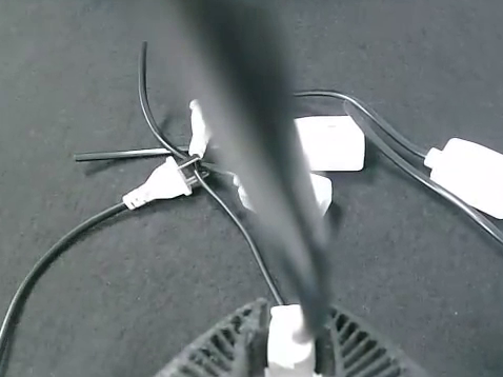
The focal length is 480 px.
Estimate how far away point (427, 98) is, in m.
0.307
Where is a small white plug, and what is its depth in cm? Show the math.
Pixel: (288, 362)
Edge pixels: (267, 353), (315, 353)
Size in pixels = 315 - 267 = 48 px
Actual size ~ 1.2 cm
Distance from the camera = focal length * actual size / size in pixels = 480 * 1.2 / 48 = 12.0 cm
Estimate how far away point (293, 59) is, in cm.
32.8
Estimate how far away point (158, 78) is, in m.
0.336
